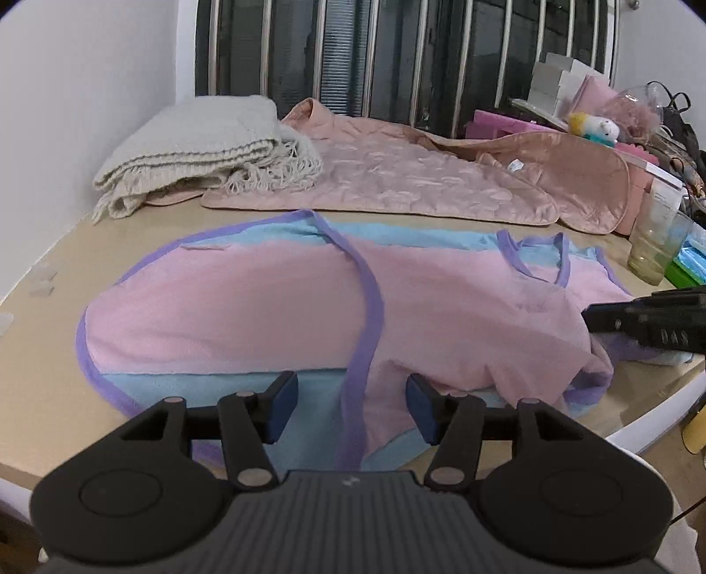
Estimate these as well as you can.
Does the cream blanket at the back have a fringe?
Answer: Yes, the cream blanket has a fringe along its edge.
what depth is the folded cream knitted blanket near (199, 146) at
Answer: approximately 0.370 meters
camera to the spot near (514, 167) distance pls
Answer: approximately 0.530 meters
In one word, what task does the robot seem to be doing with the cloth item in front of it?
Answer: Folding
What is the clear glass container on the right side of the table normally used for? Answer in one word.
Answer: Drinking
